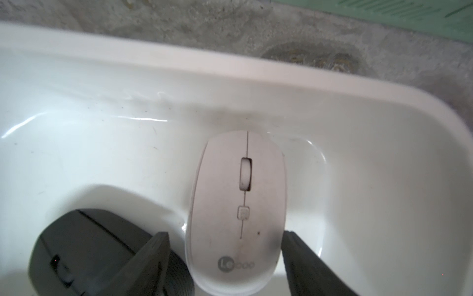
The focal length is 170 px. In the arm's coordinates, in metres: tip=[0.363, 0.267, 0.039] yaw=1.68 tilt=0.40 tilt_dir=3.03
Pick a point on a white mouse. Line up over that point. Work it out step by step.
White mouse: at (237, 216)
Going straight down, the gripper lands at: (228, 240)
Error right in the picture: about 0.003 m
Error up in the picture: about 0.019 m
Picture right, in the arm's axes = (cos(yaw), sin(yaw)) = (cos(1.68), sin(1.68)) = (-0.109, 0.994)
Picture up, in the arm's axes = (-sin(yaw), cos(yaw)) = (-0.994, -0.109)
Move = error right * picture right + error up * picture up = 0.003 * (-0.109, 0.994) + 0.019 * (-0.994, -0.109) = (-0.019, 0.001) m
Target = tip + move = (0.363, 0.267) + (-0.019, 0.001) = (0.344, 0.268) m
Length of the move = sqrt((-0.019)^2 + 0.001^2) = 0.019 m
Lined up before moving (within 0.02 m)? 0.019 < 0.02, so yes
